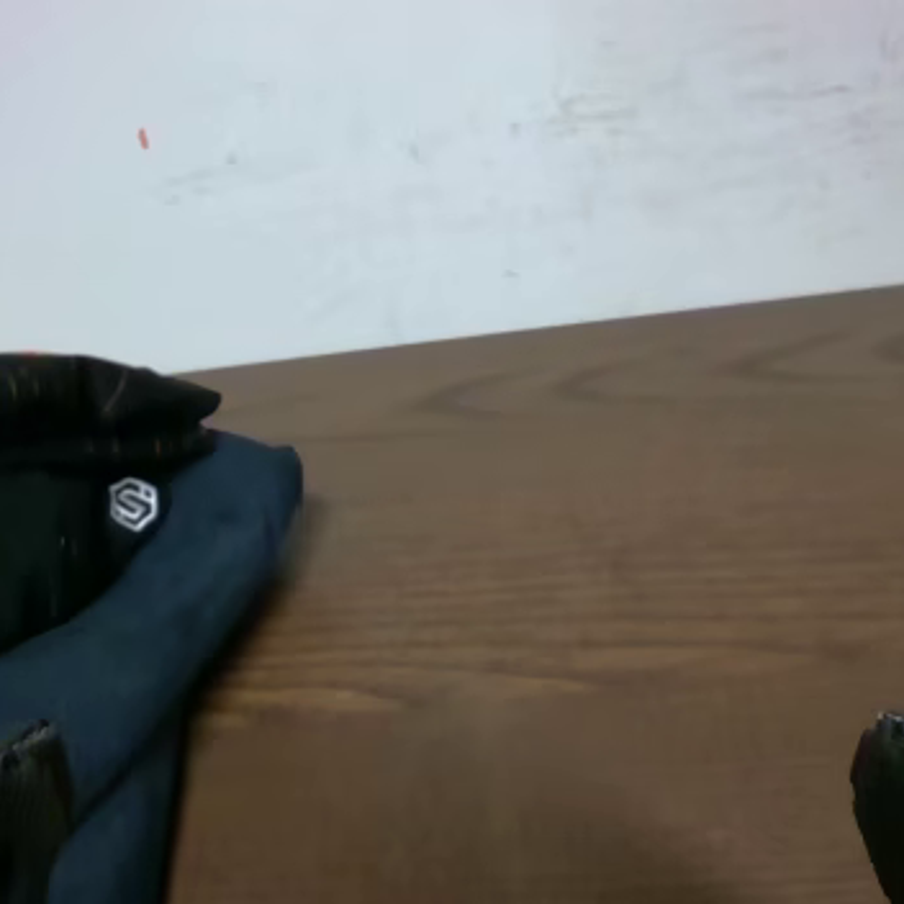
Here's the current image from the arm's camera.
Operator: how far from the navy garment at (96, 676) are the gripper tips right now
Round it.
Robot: 21 cm
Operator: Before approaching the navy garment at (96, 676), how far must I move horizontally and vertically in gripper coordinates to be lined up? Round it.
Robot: left 12 cm; down 11 cm
